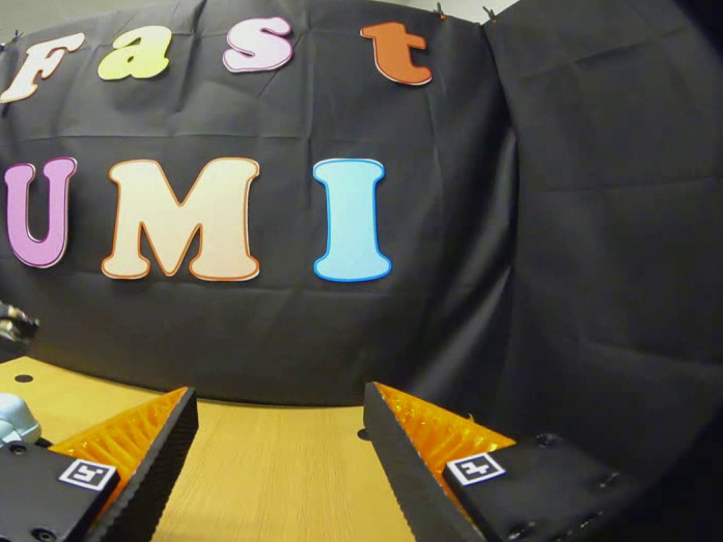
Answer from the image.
Is distance camera to the surface at (x=494, y=286) smaller than 0.3 metres?
A: Yes B: No
=> B
How far is the surface at (x=135, y=240) from me, looking through this camera?
A: 0.306 metres B: 1.019 metres C: 0.559 metres
=> C
Find the real distance, not the image one, between the surface at (x=241, y=428) and the surface at (x=494, y=286).
A: 0.206 metres B: 0.719 metres C: 1.345 metres D: 0.385 metres
=> B
How far does the camera sit from the surface at (x=241, y=428)?
A: 0.572 metres B: 0.355 metres
=> A
What's the range from the camera to the surface at (x=38, y=305)?
A: 0.709 metres B: 0.482 metres
=> B
For this image, determine the depth of the surface at (x=444, y=223).
A: 0.761 metres B: 1.313 metres
=> A
From the camera, how far is the surface at (x=174, y=275)?
A: 0.603 metres B: 0.966 metres
=> A
Find the depth of the surface at (x=258, y=22).
A: 0.639 metres B: 0.991 metres
=> A
